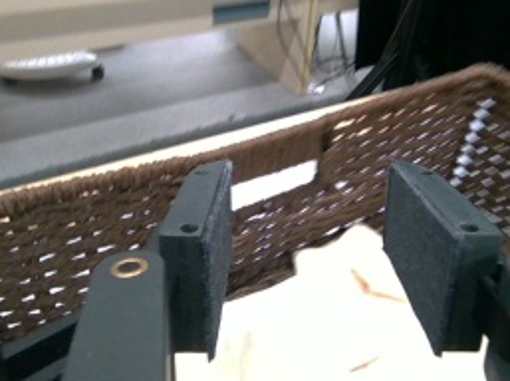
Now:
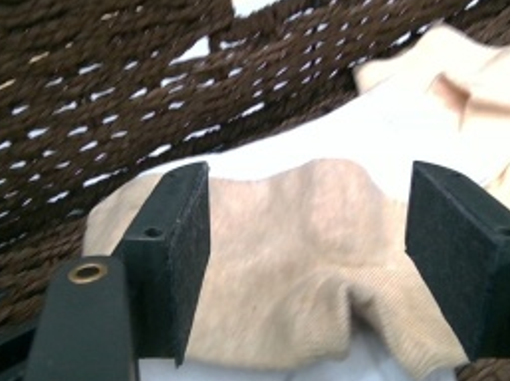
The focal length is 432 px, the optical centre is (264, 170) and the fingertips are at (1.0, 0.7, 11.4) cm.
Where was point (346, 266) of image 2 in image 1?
out of view
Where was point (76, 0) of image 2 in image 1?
[108, 209]
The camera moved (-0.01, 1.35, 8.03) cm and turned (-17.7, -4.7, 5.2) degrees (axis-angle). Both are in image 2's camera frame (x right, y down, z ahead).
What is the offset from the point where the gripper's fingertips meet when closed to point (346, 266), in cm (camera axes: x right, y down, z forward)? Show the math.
In image 1: out of view, so can't triangulate
Depth ~ 13.3 cm
Right of the camera = (x - centre x) * depth / focal length = (346 - 264) * 13.3 / 432 = 2.5 cm
Down from the camera = (y - centre y) * depth / focal length = (266 - 170) * 13.3 / 432 = 3.0 cm
Offset = (right, down, depth) - fingertips = (2.5, 3.0, 13.3) - (1.0, 0.7, 11.4) = (1.5, 2.3, 1.9) cm
Between the fingers? no
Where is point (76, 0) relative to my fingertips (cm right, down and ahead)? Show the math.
In image 1: (108, 209)
Lens distortion: small
With the camera's turn undone = (108, 209) rotated by (17.7, 4.7, -5.2) degrees = (143, 87)
Shift in y = 87 - 0 = 87 px
Pixels from centre = 87 - 170 = -83 px
Depth = (focal length * move down - pixels from centre * move ahead) / shift = (432 * 1.35 - (-83) * 8.03) / 87 = (583.2 - (-666.49)) / 87 = 1249.69 / 87 = 14.4 cm
Right of the camera = (x - centre x) * depth / focal length = (76 - 264) * 14.4 / 432 = -6.3 cm
Down from the camera = (y - centre y) * depth / focal length = (0 - 170) * 14.4 / 432 = -5.7 cm
Offset = (right, down, depth) - fingertips = (-6.3, -5.7, 14.4) - (1.0, 0.7, 11.4) = (-7.3, -6.4, 3.0) cm
Between the fingers? no
